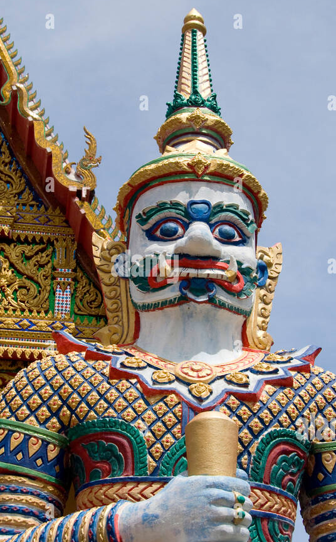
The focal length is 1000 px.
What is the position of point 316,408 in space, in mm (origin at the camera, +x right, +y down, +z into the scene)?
(656, 603, 4401)

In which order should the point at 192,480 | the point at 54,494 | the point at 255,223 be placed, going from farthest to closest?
the point at 255,223, the point at 54,494, the point at 192,480

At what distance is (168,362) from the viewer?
456cm

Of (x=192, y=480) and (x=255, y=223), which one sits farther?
(x=255, y=223)

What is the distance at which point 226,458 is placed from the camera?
346 cm

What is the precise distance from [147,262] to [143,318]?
1.01ft

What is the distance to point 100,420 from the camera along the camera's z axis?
13.8ft

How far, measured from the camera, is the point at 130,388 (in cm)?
432

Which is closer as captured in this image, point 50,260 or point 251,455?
point 251,455

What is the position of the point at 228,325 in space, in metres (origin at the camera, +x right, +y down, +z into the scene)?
(0.28, 0.26, 4.71)

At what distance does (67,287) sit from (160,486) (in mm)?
3993

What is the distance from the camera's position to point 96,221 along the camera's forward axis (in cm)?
770

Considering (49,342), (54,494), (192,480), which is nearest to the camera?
(192,480)

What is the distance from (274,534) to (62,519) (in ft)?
3.00

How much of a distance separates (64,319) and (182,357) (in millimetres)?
3112

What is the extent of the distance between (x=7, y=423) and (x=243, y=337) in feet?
4.40

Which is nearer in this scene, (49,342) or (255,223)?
(255,223)

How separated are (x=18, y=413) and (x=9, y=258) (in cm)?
383

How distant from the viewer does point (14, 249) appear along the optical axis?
7.98 meters

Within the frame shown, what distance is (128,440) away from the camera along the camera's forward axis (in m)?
4.14

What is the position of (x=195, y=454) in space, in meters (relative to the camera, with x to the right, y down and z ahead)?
(0.10, 0.64, 3.47)

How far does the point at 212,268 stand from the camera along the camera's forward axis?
4.61 metres

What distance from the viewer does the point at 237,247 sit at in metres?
4.75
